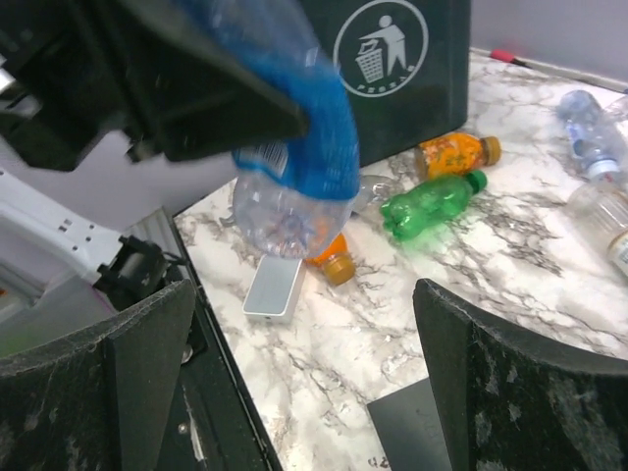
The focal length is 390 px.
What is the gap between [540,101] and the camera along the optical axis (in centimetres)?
63.7

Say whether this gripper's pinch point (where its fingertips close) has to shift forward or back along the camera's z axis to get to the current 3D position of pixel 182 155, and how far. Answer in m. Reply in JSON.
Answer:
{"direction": "forward", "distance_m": 0.042}

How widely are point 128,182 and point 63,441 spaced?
757 mm

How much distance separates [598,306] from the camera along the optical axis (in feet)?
1.320

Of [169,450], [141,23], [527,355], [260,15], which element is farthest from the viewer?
[169,450]

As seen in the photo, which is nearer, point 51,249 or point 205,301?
point 51,249

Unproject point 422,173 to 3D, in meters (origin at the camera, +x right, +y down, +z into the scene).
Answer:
(0.159, -0.098, 0.580)

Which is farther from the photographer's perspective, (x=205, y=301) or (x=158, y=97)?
(x=205, y=301)

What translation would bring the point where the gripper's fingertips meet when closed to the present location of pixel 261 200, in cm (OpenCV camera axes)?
(-2.3, -3.9, 4.8)

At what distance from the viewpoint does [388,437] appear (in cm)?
36.8

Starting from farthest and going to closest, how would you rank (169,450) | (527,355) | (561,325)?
(169,450)
(561,325)
(527,355)

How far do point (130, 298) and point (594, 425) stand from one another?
52.1cm

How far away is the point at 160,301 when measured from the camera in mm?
120

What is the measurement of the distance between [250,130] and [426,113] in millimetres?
508

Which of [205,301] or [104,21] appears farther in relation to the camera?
[205,301]

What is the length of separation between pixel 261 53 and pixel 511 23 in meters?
0.769

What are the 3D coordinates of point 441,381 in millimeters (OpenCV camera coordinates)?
(38, 43, 116)

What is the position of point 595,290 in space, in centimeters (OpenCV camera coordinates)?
(30.3, 5.7, 41.4)

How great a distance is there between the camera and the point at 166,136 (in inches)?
7.50

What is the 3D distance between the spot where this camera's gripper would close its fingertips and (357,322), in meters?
0.352

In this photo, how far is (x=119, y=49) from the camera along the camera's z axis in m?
0.177

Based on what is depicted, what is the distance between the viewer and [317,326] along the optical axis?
19.75 inches

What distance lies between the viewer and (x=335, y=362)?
0.461m

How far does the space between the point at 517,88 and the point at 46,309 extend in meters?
0.958

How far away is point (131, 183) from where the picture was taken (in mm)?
748

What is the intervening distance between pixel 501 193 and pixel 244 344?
41.5 cm

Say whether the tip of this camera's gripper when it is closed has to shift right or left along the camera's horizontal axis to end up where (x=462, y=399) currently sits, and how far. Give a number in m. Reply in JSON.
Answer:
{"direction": "right", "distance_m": 0.043}
